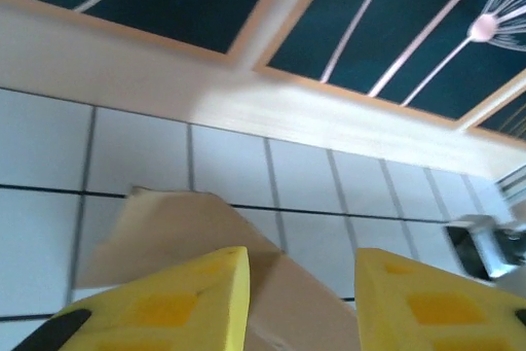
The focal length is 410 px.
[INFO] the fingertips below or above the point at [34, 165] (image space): below
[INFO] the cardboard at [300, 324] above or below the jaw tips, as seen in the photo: below
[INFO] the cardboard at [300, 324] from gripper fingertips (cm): 15.3
